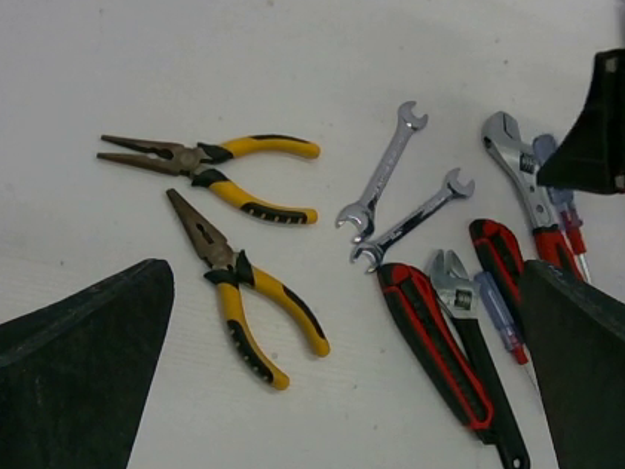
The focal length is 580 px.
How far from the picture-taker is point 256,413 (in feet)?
1.32

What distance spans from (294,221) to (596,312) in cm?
35.3

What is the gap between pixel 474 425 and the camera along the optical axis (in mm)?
436

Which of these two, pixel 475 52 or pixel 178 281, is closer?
pixel 178 281

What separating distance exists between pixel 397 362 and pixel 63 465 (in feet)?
1.20

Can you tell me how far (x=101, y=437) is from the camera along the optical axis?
0.12m

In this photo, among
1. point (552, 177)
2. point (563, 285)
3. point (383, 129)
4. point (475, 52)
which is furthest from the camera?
point (475, 52)

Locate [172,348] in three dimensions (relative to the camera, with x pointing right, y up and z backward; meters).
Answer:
(-0.092, -0.075, -0.398)

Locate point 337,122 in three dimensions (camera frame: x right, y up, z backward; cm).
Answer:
(2.2, 9.7, -49.8)

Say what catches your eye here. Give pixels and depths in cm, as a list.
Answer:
- pliers (232, 302): 40.8 cm
- black-handled adjustable wrench (483, 380): 45.6 cm

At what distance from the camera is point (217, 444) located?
1.276ft

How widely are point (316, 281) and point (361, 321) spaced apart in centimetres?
4.6

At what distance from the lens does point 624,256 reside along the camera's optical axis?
565mm

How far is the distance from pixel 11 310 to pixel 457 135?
1.277ft

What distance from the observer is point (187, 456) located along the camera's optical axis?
38.1 cm

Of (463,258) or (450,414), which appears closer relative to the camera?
(450,414)

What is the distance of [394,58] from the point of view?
21.39 inches

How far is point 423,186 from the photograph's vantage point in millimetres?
508
